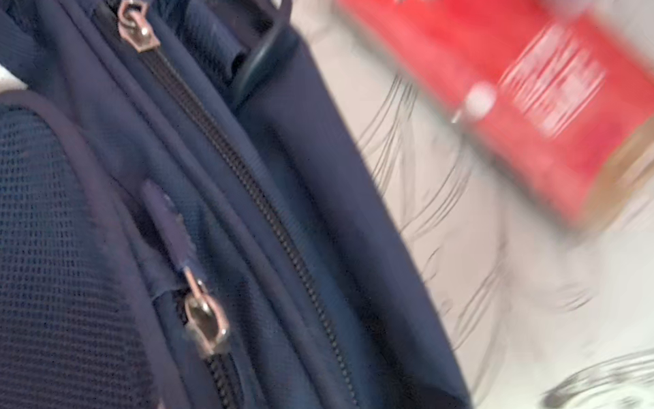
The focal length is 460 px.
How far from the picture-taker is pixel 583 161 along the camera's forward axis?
0.251 meters

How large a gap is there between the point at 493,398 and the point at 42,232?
21.2 cm

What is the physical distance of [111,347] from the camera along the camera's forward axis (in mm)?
99

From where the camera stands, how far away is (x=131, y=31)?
0.110m

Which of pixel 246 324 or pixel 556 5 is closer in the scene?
pixel 246 324

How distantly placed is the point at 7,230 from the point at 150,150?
0.043 metres

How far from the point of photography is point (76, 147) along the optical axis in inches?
3.88

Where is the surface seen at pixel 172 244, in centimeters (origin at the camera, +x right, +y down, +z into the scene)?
(-3.3, 0.8, 9.3)

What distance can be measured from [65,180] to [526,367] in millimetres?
221

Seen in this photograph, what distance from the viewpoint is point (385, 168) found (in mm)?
235

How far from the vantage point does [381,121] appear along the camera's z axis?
0.778ft

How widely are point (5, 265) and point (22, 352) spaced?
0.85 inches

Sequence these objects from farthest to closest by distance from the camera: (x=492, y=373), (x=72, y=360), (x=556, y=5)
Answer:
1. (x=556, y=5)
2. (x=492, y=373)
3. (x=72, y=360)

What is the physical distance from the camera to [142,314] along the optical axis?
85 mm

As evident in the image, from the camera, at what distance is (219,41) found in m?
0.134

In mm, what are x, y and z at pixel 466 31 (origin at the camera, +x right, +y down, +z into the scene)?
(58, -72, 243)

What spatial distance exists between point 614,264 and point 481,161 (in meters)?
0.076

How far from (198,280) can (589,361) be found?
0.721ft

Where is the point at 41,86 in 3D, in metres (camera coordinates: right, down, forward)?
(-0.075, -0.030, 0.110)

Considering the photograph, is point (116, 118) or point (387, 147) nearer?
point (116, 118)

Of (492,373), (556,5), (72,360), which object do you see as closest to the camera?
(72,360)

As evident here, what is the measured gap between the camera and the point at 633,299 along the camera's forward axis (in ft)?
0.840

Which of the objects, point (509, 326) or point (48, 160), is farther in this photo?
point (509, 326)
